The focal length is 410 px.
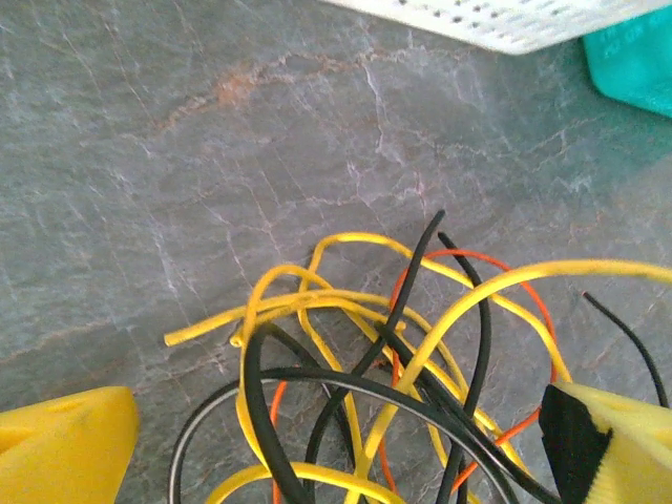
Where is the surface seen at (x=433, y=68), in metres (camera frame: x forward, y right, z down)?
(0.196, 0.049, -0.088)

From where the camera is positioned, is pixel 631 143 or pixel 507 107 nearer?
pixel 507 107

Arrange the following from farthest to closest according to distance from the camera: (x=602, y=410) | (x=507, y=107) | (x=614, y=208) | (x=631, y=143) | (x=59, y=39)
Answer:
1. (x=631, y=143)
2. (x=614, y=208)
3. (x=507, y=107)
4. (x=59, y=39)
5. (x=602, y=410)

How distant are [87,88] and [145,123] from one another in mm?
18

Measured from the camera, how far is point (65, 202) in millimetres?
112

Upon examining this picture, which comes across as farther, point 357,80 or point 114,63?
point 357,80

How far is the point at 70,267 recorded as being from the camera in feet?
0.361

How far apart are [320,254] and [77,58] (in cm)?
9.5

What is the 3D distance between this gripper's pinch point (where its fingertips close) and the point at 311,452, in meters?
0.041

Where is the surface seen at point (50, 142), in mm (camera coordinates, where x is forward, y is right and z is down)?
(113, -77, -31)

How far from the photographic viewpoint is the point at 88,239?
0.113 metres

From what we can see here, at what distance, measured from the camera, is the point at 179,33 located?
13.7 cm

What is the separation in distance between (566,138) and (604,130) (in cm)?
4.7

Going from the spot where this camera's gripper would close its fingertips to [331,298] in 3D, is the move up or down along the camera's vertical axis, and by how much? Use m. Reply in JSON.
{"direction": "up", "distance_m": 0.019}

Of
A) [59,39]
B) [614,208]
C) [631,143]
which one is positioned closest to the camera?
[59,39]

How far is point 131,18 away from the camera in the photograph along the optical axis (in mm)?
130

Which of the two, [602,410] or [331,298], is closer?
[602,410]

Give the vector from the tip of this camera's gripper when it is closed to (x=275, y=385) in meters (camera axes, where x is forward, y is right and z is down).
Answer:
(0.037, -0.019, 0.007)

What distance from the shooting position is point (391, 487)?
0.143m

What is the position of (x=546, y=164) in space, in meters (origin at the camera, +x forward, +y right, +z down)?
(0.228, 0.120, -0.049)

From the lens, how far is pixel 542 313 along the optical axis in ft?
0.665

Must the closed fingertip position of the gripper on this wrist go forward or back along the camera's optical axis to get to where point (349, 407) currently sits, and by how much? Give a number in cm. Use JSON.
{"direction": "forward", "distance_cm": 4.6}

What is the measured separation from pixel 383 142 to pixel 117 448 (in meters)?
0.140

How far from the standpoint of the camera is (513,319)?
0.192 metres

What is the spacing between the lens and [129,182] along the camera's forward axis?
0.121 meters

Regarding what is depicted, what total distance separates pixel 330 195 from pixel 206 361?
0.073 meters

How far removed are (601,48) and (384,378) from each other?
0.819 feet
